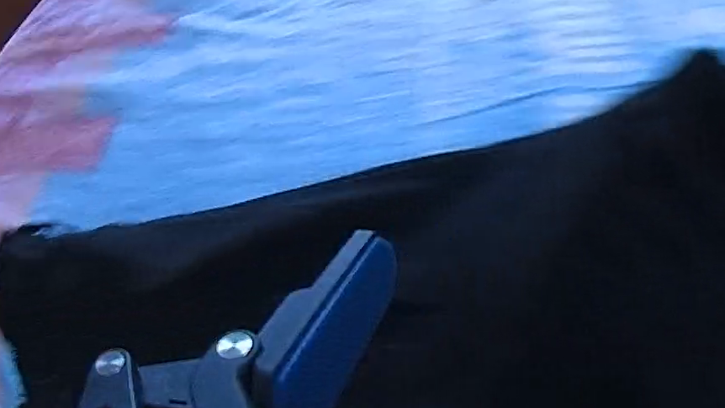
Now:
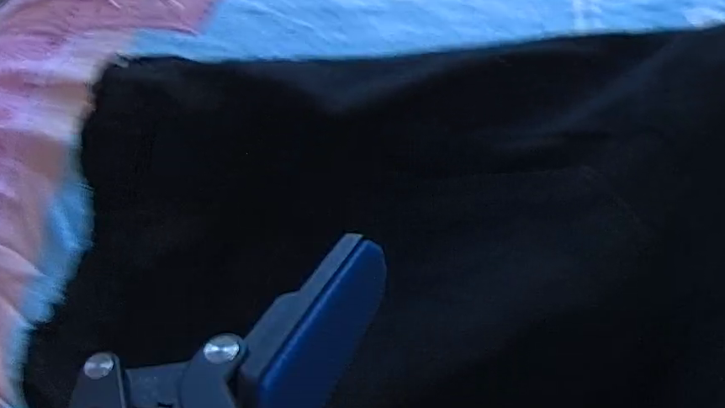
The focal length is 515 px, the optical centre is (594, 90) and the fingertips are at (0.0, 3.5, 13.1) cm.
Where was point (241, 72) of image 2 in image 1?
[94, 246]
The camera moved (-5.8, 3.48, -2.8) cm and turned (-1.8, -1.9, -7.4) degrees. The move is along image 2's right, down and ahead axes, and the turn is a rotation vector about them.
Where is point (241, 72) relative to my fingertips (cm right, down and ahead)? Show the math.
Match in image 1: (94, 246)
Lens distortion: too large to triangulate
Depth ≈ 14.5 cm
Right of the camera ≈ -12.0 cm
Down from the camera ≈ -0.6 cm
Offset = (right, down, depth) - fingertips = (-12.0, -0.6, 14.5) - (0.0, 3.5, 13.1) = (-12.0, -4.1, 1.4) cm
Between the fingers? no
